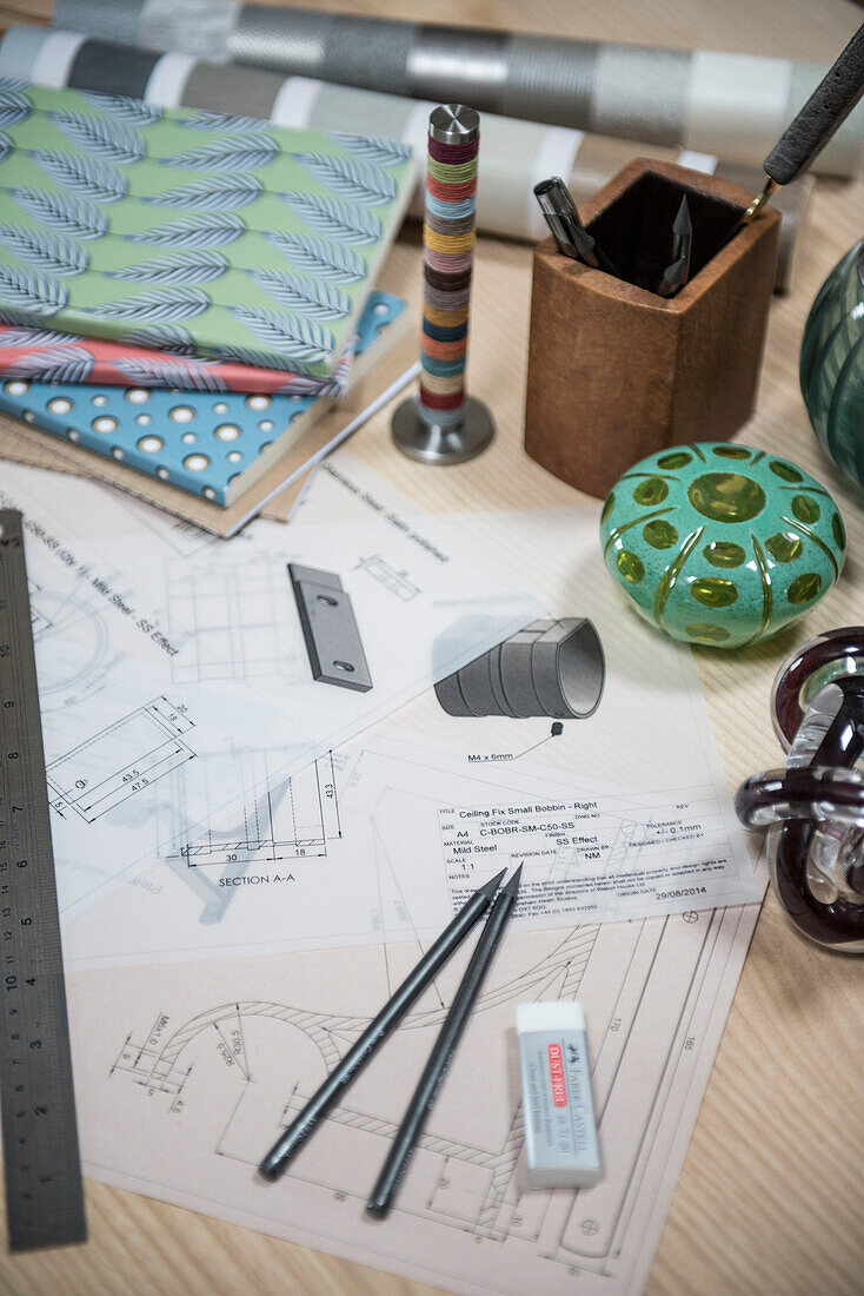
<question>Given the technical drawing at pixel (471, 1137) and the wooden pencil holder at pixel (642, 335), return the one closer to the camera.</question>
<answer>The technical drawing</answer>
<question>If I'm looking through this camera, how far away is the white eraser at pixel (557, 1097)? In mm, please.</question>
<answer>543 millimeters</answer>
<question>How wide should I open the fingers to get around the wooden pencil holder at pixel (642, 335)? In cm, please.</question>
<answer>8.9 centimeters</answer>
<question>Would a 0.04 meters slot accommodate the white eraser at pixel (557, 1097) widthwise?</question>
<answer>Yep</answer>
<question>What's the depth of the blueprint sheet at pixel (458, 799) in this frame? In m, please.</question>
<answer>0.609 meters</answer>
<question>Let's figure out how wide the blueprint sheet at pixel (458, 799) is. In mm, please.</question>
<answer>222 millimeters</answer>
